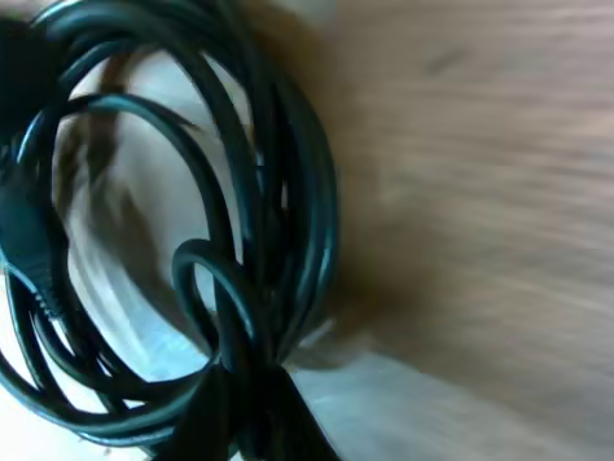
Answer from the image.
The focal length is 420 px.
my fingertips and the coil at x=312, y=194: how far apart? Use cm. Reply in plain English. From the fingertips, the distance to the coil at x=312, y=194 comes to 4.5 centimeters.
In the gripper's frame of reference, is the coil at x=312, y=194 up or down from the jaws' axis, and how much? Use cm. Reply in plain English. The up/down offset of the coil at x=312, y=194 from the tool axis, in the gripper's frame, is 4.1 centimeters up.
